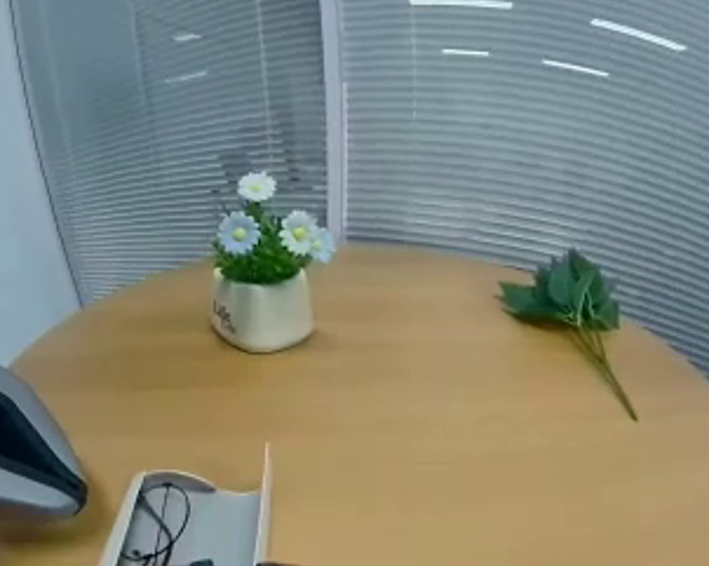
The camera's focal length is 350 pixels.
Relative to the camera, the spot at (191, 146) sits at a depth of 982 mm.
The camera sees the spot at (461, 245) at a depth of 906 mm.
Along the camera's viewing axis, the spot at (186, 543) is 159 mm out.
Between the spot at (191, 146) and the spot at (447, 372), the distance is 957 mm.
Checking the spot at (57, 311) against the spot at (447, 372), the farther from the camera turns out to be the spot at (57, 311).
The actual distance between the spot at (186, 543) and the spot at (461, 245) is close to 861 mm.
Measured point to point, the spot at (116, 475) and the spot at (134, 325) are 292 mm apart.
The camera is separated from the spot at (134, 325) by 441 mm.
